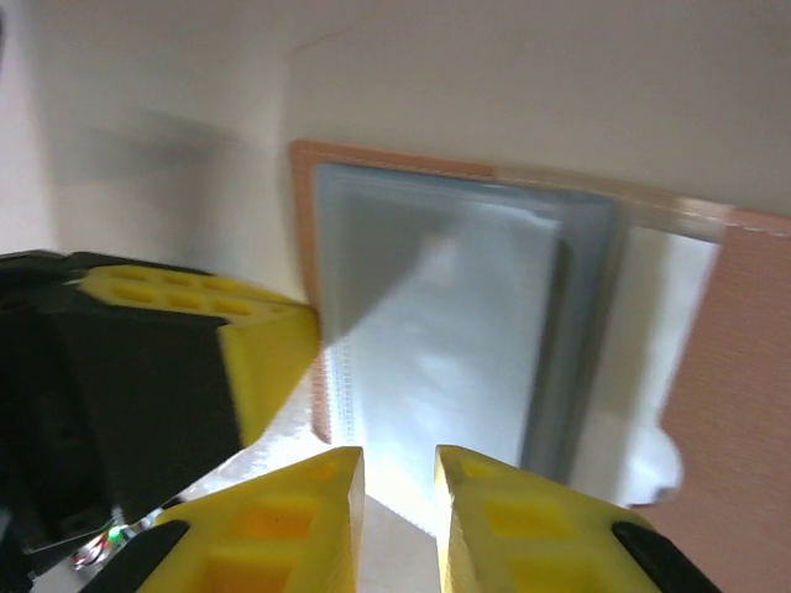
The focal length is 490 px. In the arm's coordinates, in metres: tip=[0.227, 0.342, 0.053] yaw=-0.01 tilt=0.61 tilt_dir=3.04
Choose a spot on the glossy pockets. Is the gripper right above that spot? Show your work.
Glossy pockets: pixel (445, 321)
Where the gripper would land: (464, 402)
Offset right in the image ≈ -0.006 m
Offset up in the image ≈ 0.019 m
Image right, in the arm's axes = (cos(yaw), sin(yaw)) = (cos(-0.01), sin(-0.01)) = (1.000, -0.010)
Image up, in the arm's axes = (-sin(yaw), cos(yaw)) = (0.010, 1.000)
Move = offset right * image right + offset up * image up = -0.006 * (1.000, -0.010) + 0.019 * (0.010, 1.000) = (-0.006, 0.019) m
Goal = tip + move = (0.227, 0.342) + (-0.006, 0.019) = (0.221, 0.361) m
Length of the move = sqrt((-0.006)^2 + 0.019^2) = 0.01992 m
Lined up (within 0.02 m)? 0.01992 < 0.02, so yes
